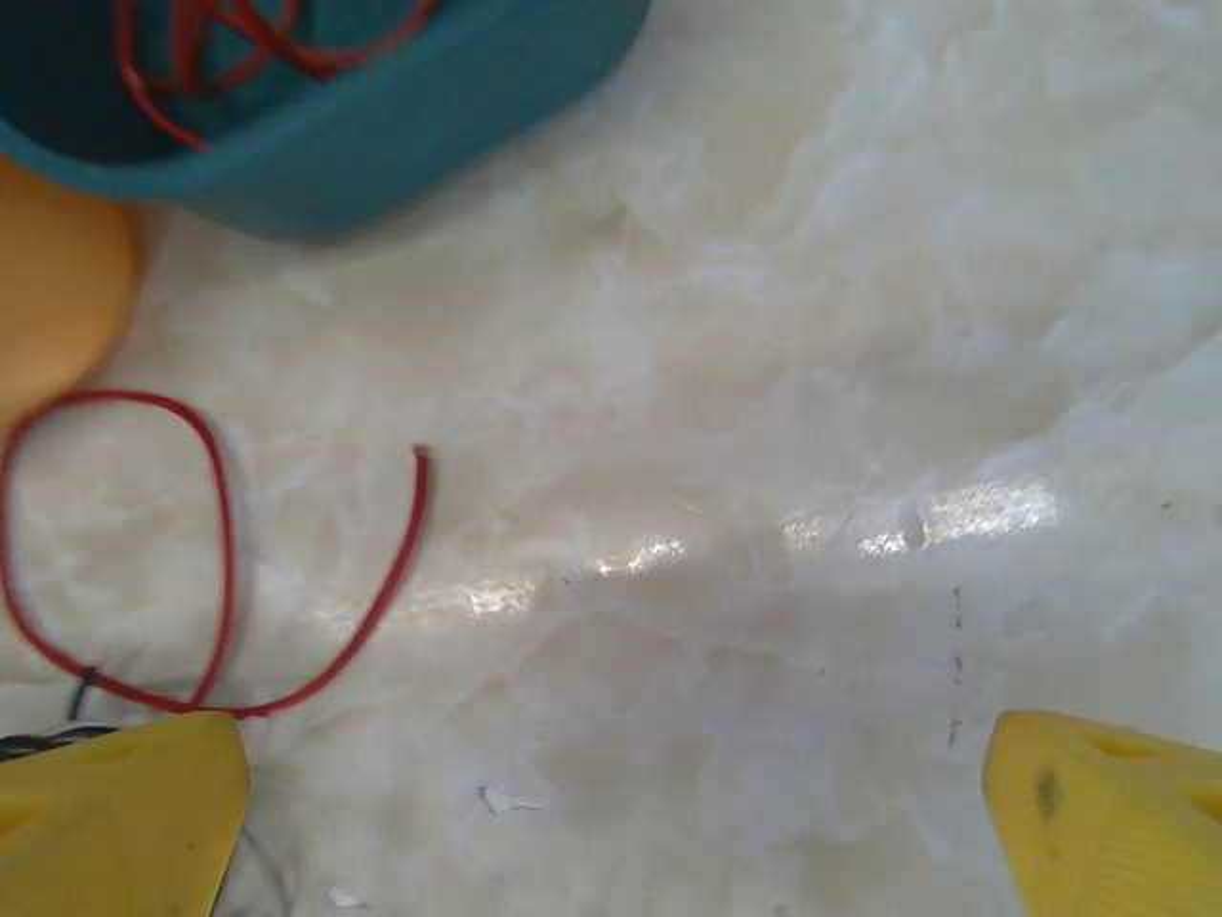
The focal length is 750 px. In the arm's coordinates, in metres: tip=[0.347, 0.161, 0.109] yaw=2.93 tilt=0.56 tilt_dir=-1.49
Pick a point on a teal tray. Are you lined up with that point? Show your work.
Teal tray: pixel (308, 161)
Where the gripper would land: (681, 638)
Error right in the image ~ -0.070 m
Error up in the image ~ 0.104 m
Image right, in the arm's axes = (cos(yaw), sin(yaw)) = (cos(2.93), sin(2.93)) = (-0.978, 0.210)
Image up, in the arm's axes = (-sin(yaw), cos(yaw)) = (-0.210, -0.978)
Move = error right * image right + error up * image up = -0.070 * (-0.978, 0.210) + 0.104 * (-0.210, -0.978) = (0.047, -0.116) m
Target = tip + move = (0.347, 0.161) + (0.047, -0.116) = (0.394, 0.045) m
Length of the move = sqrt(0.047**2 + (-0.116)**2) = 0.125 m
Lined up (within 0.02 m)? 0.125 >= 0.02, so no
